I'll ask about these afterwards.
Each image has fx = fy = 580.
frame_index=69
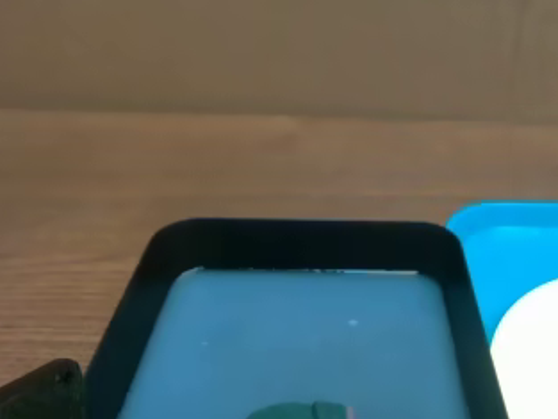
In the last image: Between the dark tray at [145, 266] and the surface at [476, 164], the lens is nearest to the dark tray at [145, 266].
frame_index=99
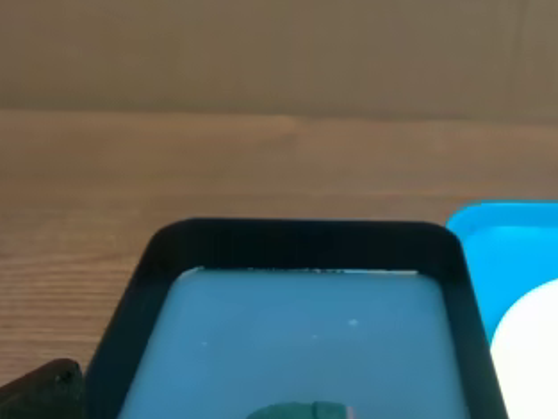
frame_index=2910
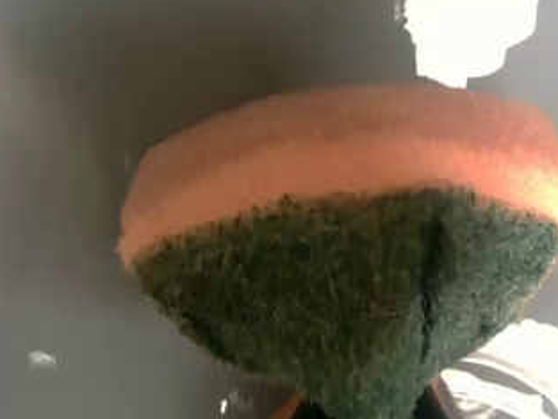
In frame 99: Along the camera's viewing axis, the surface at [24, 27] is 62.4 cm out.
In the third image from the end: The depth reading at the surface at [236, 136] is 58.1 cm.
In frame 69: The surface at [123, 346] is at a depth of 31.1 cm.
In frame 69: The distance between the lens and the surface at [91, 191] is 49.8 cm.
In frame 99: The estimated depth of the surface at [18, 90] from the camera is 65.9 cm.
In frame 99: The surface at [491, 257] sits 38.8 cm from the camera.
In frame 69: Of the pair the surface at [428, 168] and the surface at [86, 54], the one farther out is the surface at [86, 54].
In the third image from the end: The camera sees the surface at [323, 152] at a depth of 54.4 cm.
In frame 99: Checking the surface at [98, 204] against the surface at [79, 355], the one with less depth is the surface at [79, 355].
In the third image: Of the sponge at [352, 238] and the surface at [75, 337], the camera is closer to the sponge at [352, 238].
